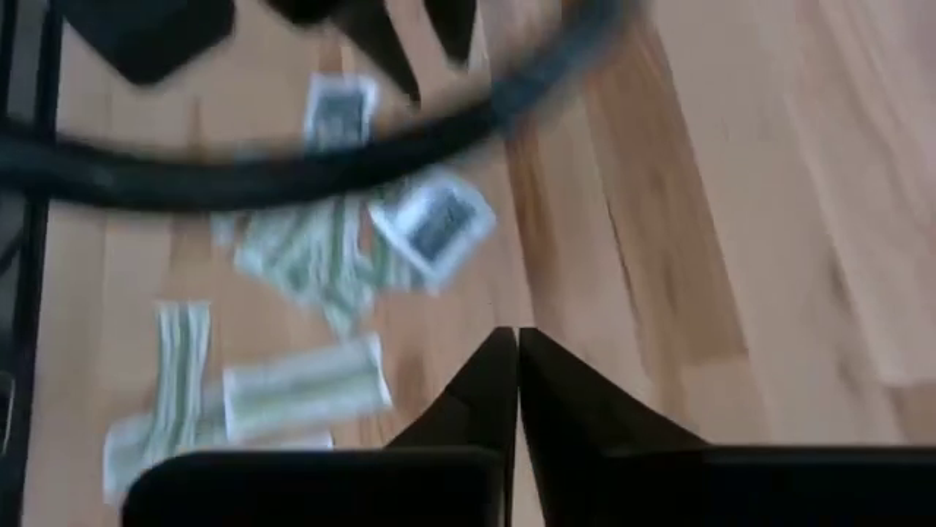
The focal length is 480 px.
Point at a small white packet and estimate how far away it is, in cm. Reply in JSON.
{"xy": [440, 220], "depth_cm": 24.5}
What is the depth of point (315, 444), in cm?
23.9
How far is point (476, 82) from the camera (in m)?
0.26
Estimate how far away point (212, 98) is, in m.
0.31
